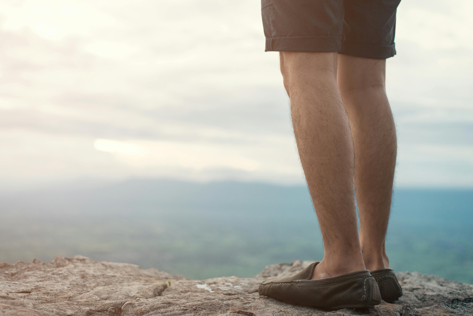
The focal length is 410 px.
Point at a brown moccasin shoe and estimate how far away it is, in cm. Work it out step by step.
Position in the image: (325, 289)
Edges: (258, 288), (379, 291)
Apparent span = sqrt((379 - 258)**2 + (291 - 288)**2) = 121 px
Real span ~ 24.9 cm
Depth = focal length * real span / apparent span = 410 * 24.9 / 121 = 84.4 cm
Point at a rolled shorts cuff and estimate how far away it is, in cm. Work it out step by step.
Position in the image: (304, 44)
Edges: (266, 44), (341, 43)
Apparent span = sqrt((341 - 266)**2 + (44 - 43)**2) = 75 px
Real span ~ 16.1 cm
Depth = focal length * real span / apparent span = 410 * 16.1 / 75 = 88.0 cm
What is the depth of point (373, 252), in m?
1.054
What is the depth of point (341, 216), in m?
0.832
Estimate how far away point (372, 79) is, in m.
1.056
